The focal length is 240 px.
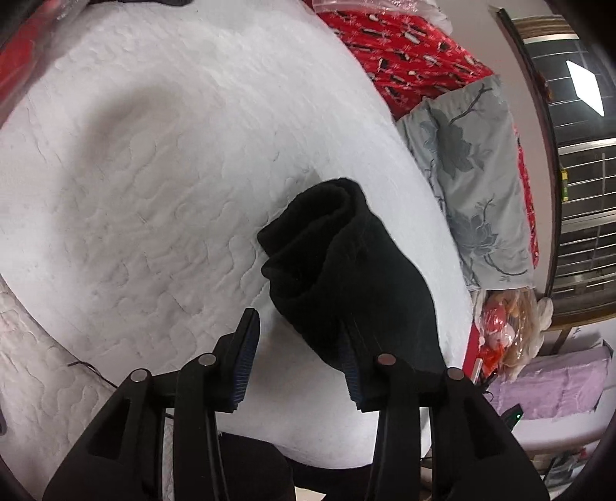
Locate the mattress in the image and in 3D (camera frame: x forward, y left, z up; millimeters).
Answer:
[134, 173], at (108, 94, 47)

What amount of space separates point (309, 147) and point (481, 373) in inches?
51.98

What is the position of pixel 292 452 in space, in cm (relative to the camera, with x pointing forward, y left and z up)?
(18.1, 0.6, -20.2)

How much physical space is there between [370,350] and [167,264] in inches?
4.53

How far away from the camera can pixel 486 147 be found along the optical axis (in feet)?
1.043

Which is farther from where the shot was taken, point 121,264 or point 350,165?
point 350,165

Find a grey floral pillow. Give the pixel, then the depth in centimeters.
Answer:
[470,173], 38.2 centimeters

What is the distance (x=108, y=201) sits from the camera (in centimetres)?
10.1

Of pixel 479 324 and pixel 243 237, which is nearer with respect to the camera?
pixel 243 237

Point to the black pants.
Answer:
(346,269)

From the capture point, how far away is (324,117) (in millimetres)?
223

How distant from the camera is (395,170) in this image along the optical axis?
1.060 ft

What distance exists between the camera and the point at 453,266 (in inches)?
19.97

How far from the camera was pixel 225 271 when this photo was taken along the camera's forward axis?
0.144m

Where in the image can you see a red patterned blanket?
(404, 50)

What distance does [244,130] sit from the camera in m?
0.152

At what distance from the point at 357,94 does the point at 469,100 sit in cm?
22.7

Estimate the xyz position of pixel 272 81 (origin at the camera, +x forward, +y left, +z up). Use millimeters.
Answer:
(181, 23, 164)

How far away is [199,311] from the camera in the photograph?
13.5 cm

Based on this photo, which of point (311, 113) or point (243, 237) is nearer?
point (243, 237)

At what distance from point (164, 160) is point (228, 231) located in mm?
62
